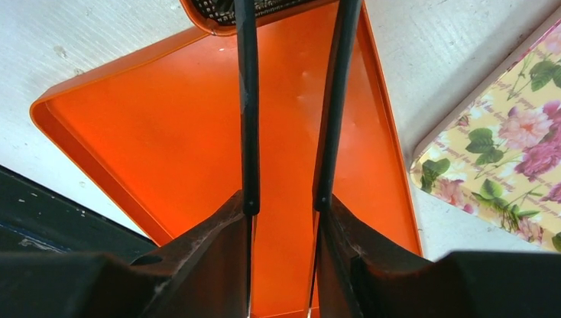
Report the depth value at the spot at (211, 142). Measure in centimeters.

22.7cm.

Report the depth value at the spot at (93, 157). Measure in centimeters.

23.6cm.

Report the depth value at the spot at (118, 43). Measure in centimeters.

18.4cm.

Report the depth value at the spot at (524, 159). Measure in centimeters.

22.8cm.

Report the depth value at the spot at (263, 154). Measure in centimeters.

23.3cm.

